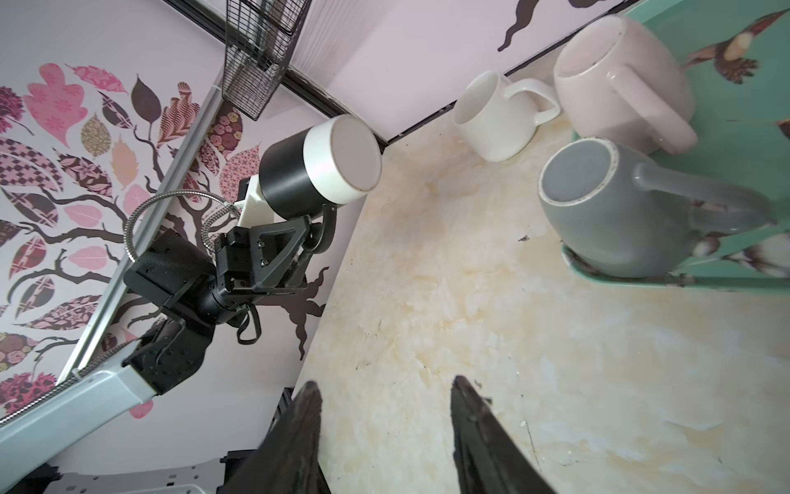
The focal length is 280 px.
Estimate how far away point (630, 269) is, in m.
0.22
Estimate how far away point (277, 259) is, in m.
0.29
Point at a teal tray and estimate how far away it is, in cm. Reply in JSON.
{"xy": [692, 23], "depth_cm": 26.8}
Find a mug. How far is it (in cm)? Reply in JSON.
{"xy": [498, 117], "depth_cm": 35.5}
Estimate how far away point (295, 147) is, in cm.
25.0
